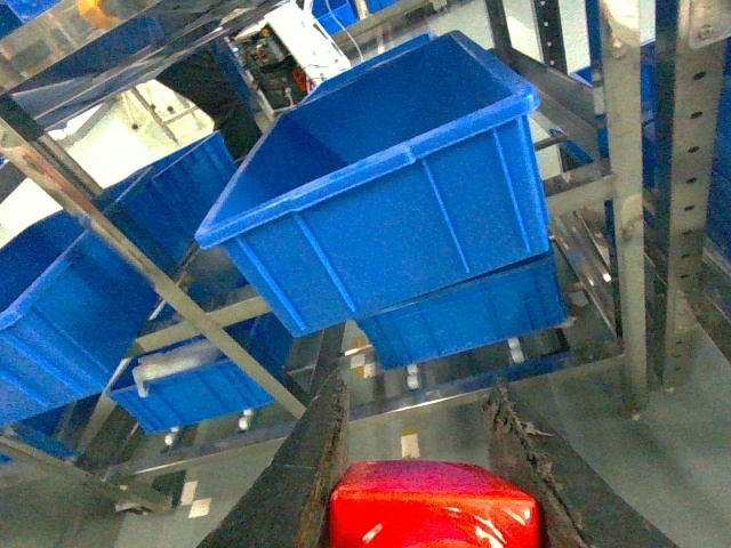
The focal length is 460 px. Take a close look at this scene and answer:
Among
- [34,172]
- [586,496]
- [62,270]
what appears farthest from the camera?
[62,270]

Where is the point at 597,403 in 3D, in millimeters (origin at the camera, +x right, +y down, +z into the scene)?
(511, 280, 1046)

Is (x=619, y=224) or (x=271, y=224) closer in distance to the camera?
(x=271, y=224)

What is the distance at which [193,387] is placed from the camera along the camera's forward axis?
107.4cm

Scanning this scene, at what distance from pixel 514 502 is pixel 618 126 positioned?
572 mm

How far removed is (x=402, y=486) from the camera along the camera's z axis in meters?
0.07

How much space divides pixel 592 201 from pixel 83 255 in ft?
2.50

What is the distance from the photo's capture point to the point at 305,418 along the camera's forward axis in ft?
0.26

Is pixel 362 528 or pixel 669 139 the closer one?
pixel 362 528

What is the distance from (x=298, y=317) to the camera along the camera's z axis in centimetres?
52.4

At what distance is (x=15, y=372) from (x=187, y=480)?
0.90 m

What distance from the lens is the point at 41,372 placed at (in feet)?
2.10

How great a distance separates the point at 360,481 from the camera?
77mm

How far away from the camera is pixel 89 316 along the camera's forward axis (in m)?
0.70

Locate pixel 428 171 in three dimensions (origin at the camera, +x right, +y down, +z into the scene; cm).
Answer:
(4.7, -10.0, 40.9)

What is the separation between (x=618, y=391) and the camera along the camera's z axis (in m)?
1.05

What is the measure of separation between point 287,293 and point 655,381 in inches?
35.27

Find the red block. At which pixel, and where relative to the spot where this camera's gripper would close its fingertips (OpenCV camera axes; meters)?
[434,507], offset (0.000, 0.011, -0.033)
